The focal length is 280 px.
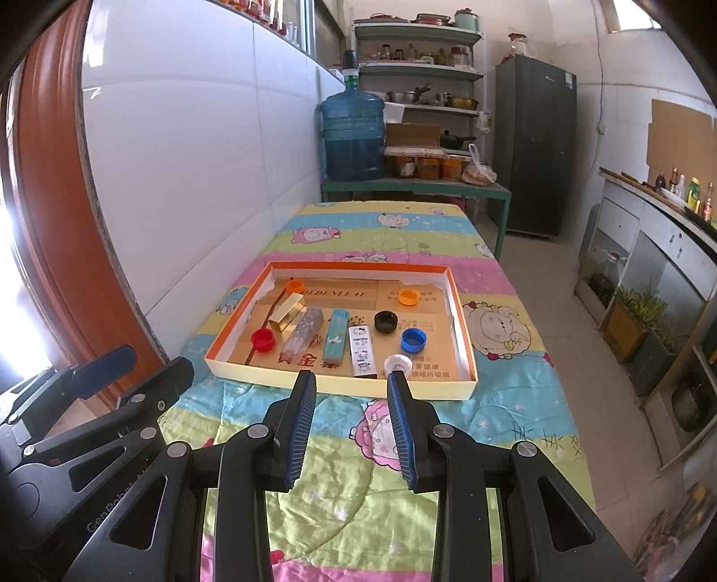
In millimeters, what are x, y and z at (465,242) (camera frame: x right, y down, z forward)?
(249, -142, 579)

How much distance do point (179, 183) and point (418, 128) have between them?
1.064 meters

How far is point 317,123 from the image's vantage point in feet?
3.066

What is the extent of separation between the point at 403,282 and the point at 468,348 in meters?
0.183

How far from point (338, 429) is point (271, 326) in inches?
6.88

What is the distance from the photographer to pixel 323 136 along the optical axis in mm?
1010

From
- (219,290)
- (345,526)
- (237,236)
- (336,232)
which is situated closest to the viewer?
(345,526)

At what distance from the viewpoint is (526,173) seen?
1.592 metres

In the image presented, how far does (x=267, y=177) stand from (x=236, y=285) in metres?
0.302

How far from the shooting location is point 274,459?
0.070 m

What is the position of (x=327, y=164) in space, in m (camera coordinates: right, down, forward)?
(-0.121, -0.615, 1.094)

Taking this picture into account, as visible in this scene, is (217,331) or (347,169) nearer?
(217,331)

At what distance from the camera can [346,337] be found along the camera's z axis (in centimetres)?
34.7

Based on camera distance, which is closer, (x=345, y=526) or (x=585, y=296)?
(x=345, y=526)

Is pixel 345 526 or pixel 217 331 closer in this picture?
pixel 345 526

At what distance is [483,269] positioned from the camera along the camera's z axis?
0.484m

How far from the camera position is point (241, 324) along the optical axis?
0.366 m

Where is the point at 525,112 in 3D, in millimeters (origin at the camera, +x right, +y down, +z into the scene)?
(1201, -1363, 1307)

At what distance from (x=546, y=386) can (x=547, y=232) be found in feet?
7.232

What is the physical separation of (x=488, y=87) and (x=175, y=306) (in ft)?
7.796

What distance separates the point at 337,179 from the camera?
1093mm

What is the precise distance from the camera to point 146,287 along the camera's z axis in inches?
10.96

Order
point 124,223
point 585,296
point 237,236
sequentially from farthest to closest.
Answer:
point 585,296 → point 237,236 → point 124,223
